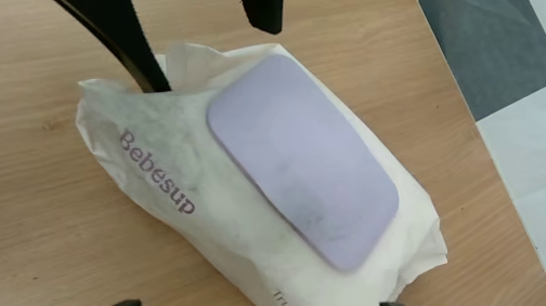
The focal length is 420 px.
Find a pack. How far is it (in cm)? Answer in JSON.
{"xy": [180, 195], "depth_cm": 20.0}
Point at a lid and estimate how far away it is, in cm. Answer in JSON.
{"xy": [303, 162], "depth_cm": 21.1}
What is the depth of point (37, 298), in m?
0.216
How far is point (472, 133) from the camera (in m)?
0.381
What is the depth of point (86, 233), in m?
0.233
